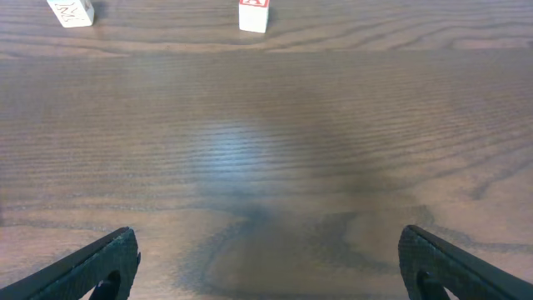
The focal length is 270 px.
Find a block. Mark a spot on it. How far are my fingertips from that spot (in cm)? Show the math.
Where the fingertips would meet: pixel (263, 248), depth ≈ 9.5 cm
Block: pixel (246, 22), depth ≈ 29.8 cm
Forward = object depth − fingertip depth = 29.8 − 9.5 = 20.3 cm
Right of the fingertips ≈ -1.9 cm
Down from the fingertips ≈ -17.5 cm
Distance = √(forward² + right² + down²) = √(20.3² + (-1.9)² + (-17.5)²) = 26.9 cm
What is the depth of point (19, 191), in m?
0.20
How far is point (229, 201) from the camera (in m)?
0.20
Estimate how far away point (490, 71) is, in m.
0.29
